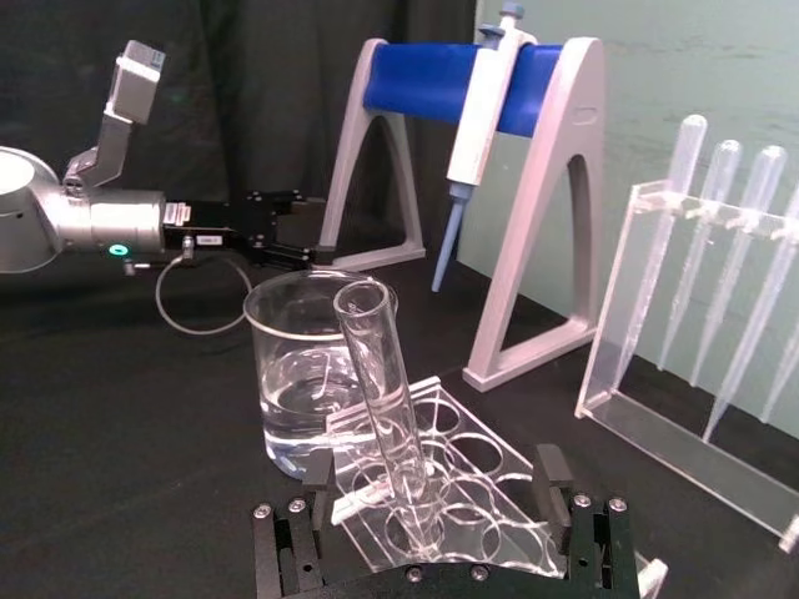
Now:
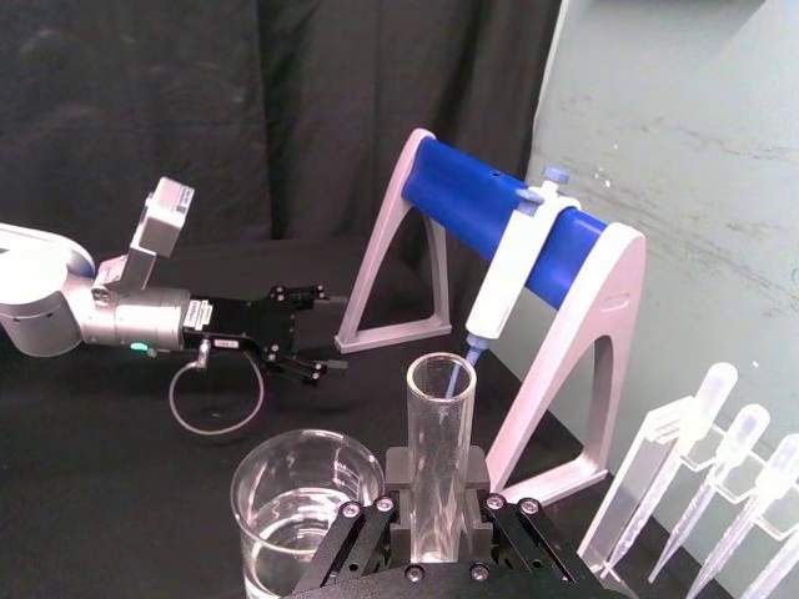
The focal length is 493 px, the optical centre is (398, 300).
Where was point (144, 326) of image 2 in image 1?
[122, 226]
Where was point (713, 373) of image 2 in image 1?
[685, 124]
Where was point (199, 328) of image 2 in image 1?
[180, 224]
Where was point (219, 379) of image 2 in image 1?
[201, 307]
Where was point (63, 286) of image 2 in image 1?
[31, 183]
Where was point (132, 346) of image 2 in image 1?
[112, 249]
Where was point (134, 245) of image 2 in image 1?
[108, 111]
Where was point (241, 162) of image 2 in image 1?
[193, 126]
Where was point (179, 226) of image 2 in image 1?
[154, 82]
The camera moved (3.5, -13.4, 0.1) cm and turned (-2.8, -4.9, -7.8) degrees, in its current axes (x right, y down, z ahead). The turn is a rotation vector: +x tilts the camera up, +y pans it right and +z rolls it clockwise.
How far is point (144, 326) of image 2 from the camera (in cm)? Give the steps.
Match in image 1: (122, 226)
Lens distortion: small
With the camera's turn undone = (122, 226) rotated by (2.8, 4.9, 7.8) degrees = (186, 172)
Shift in y = 172 − 326 = -154 px
Pixels from centre = 172 − 300 = -128 px
Depth = (focal length × move down − pixels from centre × move ahead) / shift = (493 × (-13.4) − (-128) × 0.1) / (-154) = (-6606.2 − (-12.8)) / (-154) = -6593.4 / (-154) = 42.8 cm
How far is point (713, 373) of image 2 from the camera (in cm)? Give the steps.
Match in image 1: (685, 124)
Lens distortion: small
With the camera's turn undone = (685, 124) rotated by (2.8, 4.9, 7.8) degrees = (776, 132)
Shift in y = 132 − 373 = -241 px
Pixels from centre = 132 − 300 = -168 px
Depth = (focal length × move down − pixels from centre × move ahead) / shift = (493 × (-13.4) − (-168) × 0.1) / (-241) = (-6606.2 − (-16.8)) / (-241) = -6589.4 / (-241) = 27.3 cm
